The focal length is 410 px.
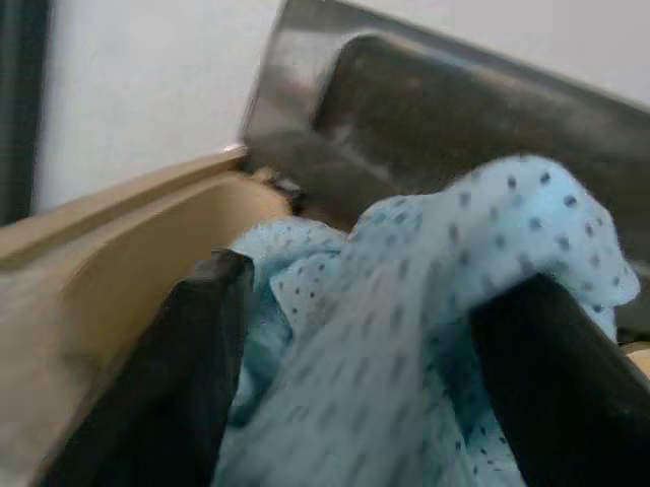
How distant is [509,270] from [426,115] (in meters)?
0.275

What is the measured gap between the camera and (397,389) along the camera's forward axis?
2.51 inches

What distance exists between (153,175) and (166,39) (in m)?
0.327

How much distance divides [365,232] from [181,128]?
0.498m

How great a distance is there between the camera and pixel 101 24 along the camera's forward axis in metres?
0.502

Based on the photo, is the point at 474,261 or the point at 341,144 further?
the point at 341,144

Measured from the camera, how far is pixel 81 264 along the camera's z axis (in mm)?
171

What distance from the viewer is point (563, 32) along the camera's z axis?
0.401 meters

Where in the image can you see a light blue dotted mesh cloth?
(427, 305)

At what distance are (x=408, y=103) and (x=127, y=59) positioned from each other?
1.245 ft

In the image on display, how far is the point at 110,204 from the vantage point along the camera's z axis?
0.203m

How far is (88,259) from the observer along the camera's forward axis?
0.175 metres

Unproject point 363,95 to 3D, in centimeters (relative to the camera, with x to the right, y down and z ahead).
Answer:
(2.9, -10.9, 32.1)

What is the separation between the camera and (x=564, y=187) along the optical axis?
0.066 meters

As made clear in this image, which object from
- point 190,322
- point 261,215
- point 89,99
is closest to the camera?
point 190,322

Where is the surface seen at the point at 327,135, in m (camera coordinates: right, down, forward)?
(0.002, -0.080, 0.328)

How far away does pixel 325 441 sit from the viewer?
0.207ft

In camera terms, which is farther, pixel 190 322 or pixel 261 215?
pixel 261 215
